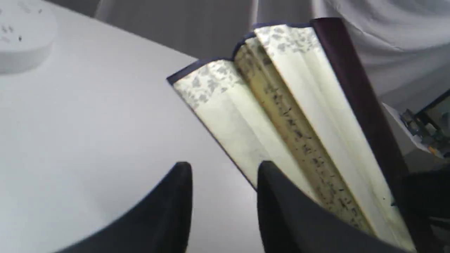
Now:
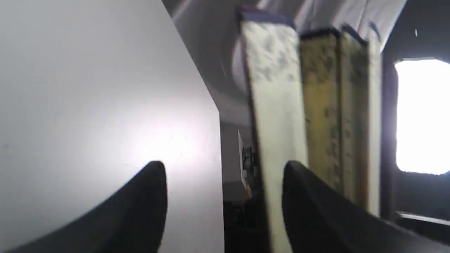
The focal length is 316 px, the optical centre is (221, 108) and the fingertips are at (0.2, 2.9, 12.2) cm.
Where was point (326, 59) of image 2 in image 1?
[247, 60]
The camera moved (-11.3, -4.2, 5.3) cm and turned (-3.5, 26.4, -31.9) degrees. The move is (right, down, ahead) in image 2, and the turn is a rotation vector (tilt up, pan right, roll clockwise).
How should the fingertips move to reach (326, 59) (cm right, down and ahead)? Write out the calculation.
Same point in image 1: (247, 60)
Lens distortion: small
Without the rotation = (247, 60) rotated by (3.5, -26.4, 31.9) degrees = (133, 19)
Disparity in x = 133 − 326 = -193 px
Pixels from centre = 133 − 221 = -88 px
Depth = (focal length × move right − pixels from centre × move ahead) ÷ disparity = (316 × (-11.3) − (-88) × 5.3) ÷ (-193) = (-3570.8 − (-466.4)) ÷ (-193) = -3104.4 ÷ (-193) = 16.1 cm
Right of the camera = (x − centre x) × depth ÷ focal length = (326 − 221) × 16.1 ÷ 316 = 5.3 cm
Down from the camera = (y − centre y) × depth ÷ focal length = (59 − 108) × 16.1 ÷ 316 = -2.5 cm
From the fingertips = (right, down, depth) − fingertips = (5.3, -2.5, 16.1) − (0.2, 2.9, 12.2) = (5.1, -5.4, 3.9) cm
Between the fingers? no
